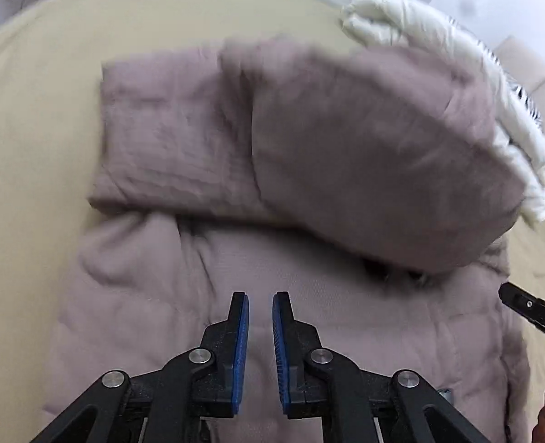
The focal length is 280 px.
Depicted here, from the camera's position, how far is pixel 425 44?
26.99 inches

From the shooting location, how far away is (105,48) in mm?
326

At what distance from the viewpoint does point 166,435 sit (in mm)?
45

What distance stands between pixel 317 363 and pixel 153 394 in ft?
0.150

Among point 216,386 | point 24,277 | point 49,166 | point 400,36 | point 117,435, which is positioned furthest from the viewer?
point 400,36

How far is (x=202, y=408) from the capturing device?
0.202 ft

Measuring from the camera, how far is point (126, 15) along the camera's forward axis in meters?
0.420

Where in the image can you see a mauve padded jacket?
[314, 292]

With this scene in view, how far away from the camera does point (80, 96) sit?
25.3cm

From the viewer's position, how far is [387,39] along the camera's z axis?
0.768 meters

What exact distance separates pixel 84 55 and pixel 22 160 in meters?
0.227

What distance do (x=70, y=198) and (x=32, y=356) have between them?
0.131 meters

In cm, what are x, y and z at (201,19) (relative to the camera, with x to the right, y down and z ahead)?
(-15.4, -46.4, 51.8)

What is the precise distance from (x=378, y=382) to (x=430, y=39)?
0.997m

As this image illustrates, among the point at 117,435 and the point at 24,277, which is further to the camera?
the point at 24,277

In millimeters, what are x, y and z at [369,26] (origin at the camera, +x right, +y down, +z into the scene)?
(344, -683, 782)

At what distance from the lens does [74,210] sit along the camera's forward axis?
18.9 cm

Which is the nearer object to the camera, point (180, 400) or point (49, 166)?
point (180, 400)
